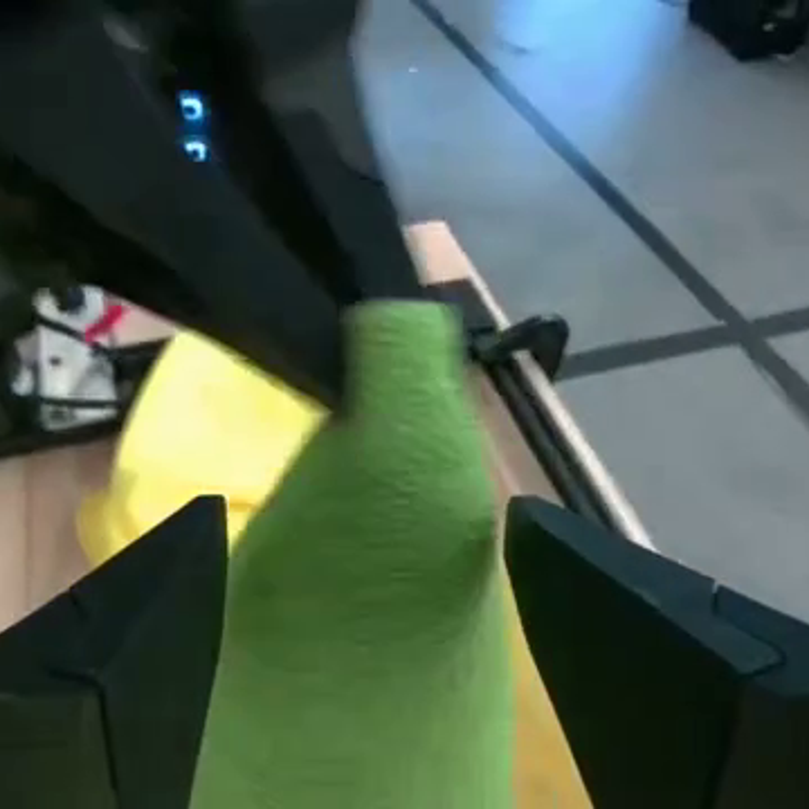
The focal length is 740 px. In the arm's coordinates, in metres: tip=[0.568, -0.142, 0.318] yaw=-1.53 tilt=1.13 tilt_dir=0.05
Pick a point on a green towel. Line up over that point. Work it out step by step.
Green towel: pixel (360, 706)
Spot straight below the gripper: (387, 528)
Offset right in the picture ≈ -0.005 m
Offset up in the picture ≈ -0.018 m
Picture right, in the arm's axes = (cos(yaw), sin(yaw)) = (cos(-1.53), sin(-1.53)) = (0.041, -0.999)
Picture up, in the arm's axes = (-sin(yaw), cos(yaw)) = (0.999, 0.041)
Move = offset right × picture right + offset up × picture up = -0.005 × (0.041, -0.999) + (-0.018) × (0.999, 0.041) = (-0.018, 0.004) m
Target = tip + move = (0.568, -0.142) + (-0.018, 0.004) = (0.550, -0.138) m
Distance to move = √((-0.018)² + 0.004²) = 0.018 m
Lined up to begin with (within 0.02 m)? 0.018 < 0.02, so yes
